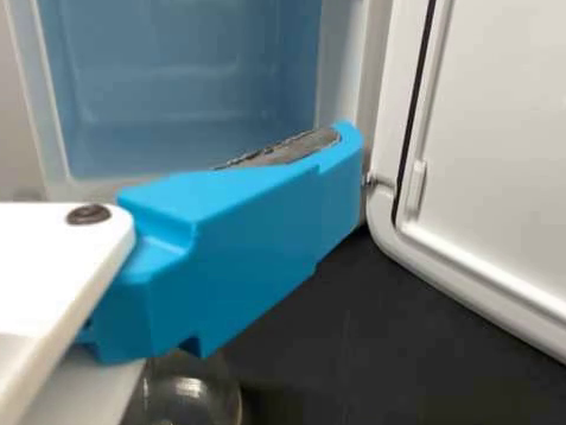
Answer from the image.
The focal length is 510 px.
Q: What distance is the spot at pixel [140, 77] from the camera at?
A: ~20.3 inches.
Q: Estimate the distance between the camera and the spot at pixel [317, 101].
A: ~17.2 inches.
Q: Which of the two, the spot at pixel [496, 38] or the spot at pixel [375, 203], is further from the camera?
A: The spot at pixel [375, 203].
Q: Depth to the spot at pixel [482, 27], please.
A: ~11.7 inches.
